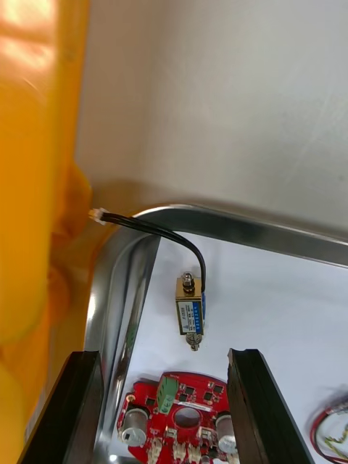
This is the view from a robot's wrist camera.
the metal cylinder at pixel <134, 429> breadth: 1.6 cm.
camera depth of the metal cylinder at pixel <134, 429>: 18.0 cm.
